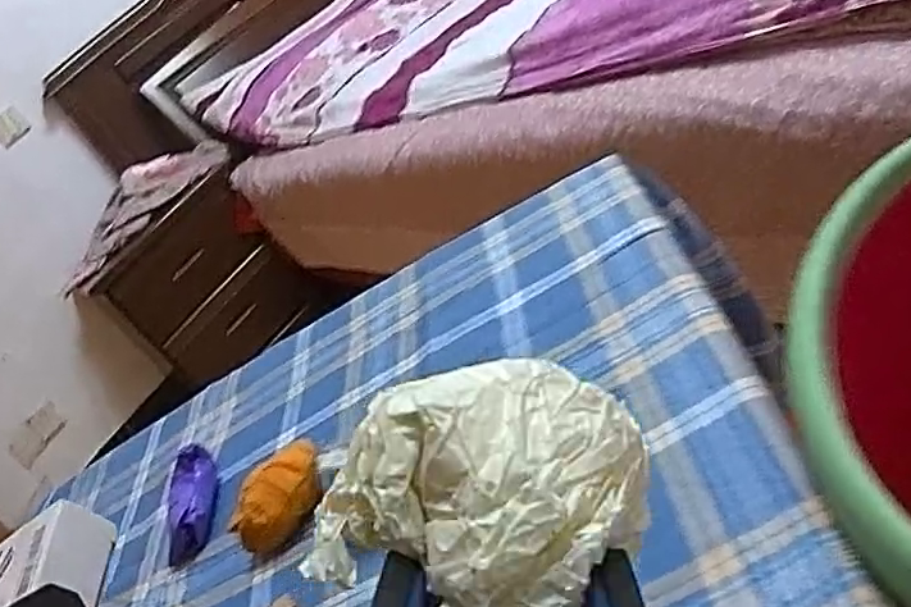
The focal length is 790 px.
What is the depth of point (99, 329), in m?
1.952
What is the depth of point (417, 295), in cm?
49.7
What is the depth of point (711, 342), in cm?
31.2
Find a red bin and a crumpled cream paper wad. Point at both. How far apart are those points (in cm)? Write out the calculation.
Red bin: at (883, 305), depth ~ 27.1 cm
Crumpled cream paper wad: at (499, 496), depth ~ 11.6 cm
Difference across the image ~ 15.1 cm
Depth difference = 27.1 - 11.6 = 15.5 cm
Distance = sqrt(difference across the image**2 + depth difference**2) = sqrt(15.1**2 + 15.5**2) = 21.6 cm
